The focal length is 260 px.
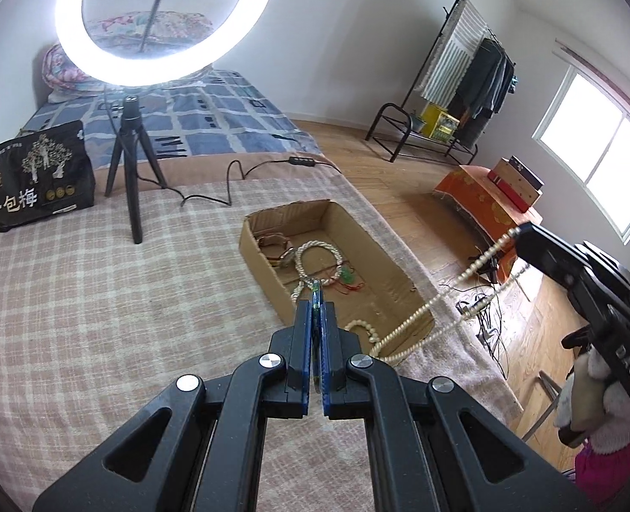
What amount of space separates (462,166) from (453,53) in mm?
917

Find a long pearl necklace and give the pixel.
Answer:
(449, 291)

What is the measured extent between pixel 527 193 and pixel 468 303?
42.66 inches

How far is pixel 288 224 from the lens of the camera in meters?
0.408

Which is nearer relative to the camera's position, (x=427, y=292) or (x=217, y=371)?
(x=217, y=371)

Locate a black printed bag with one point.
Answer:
[34,177]

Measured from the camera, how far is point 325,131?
175.0cm

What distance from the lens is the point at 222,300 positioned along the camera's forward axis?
12.41 inches

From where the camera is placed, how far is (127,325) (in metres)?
0.241

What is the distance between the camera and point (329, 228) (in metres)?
0.452

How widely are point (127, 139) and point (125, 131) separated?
1.1cm

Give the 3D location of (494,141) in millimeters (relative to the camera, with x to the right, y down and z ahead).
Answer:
(2041, -1264, 2272)

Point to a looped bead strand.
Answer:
(312, 258)

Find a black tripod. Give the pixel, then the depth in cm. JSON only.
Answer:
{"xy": [130, 177], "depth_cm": 28.4}

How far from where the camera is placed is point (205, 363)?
0.839ft

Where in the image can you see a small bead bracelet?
(363, 324)

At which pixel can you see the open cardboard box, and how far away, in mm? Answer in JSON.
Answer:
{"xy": [377, 271], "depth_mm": 401}

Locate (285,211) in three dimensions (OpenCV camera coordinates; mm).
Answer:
(-45, -66, 388)

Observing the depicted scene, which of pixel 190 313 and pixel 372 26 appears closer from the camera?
pixel 190 313

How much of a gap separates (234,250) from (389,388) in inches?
13.50

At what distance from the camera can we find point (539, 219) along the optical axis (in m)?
1.597

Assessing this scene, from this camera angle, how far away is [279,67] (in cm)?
134.5

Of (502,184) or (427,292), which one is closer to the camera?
(427,292)
